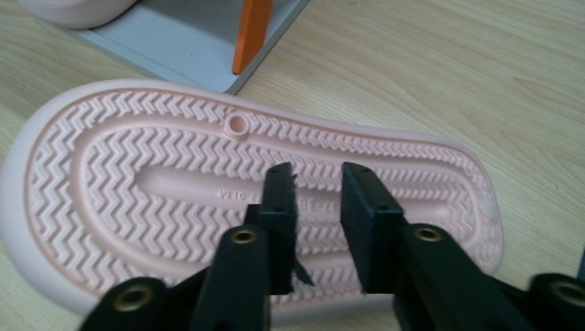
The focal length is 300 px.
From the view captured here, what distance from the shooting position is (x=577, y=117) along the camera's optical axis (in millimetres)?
229

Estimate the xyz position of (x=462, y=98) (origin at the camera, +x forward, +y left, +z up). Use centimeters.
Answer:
(23.9, -13.7, 5.3)

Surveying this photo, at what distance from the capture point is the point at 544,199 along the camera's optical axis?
0.207 meters

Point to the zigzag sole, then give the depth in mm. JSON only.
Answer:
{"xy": [138, 171], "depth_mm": 104}

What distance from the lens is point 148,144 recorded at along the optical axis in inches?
4.30

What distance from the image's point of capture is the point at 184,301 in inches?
2.47

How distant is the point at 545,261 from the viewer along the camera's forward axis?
0.632 ft

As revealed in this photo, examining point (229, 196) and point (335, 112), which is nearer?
point (229, 196)

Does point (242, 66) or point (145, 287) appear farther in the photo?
point (242, 66)

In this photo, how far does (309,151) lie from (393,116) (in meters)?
0.116

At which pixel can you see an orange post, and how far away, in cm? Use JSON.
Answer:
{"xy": [251, 35], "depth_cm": 22.7}

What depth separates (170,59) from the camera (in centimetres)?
25.2

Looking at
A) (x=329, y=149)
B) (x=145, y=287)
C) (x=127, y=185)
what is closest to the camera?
(x=145, y=287)

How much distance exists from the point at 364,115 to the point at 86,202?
7.65 inches

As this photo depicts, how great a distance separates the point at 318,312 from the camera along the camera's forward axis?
0.110 meters

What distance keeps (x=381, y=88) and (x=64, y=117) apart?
0.213 meters

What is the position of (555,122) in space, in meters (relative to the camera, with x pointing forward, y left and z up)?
(0.229, -0.202, 0.033)

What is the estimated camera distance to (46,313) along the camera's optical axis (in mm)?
190

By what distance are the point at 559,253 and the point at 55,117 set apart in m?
0.280
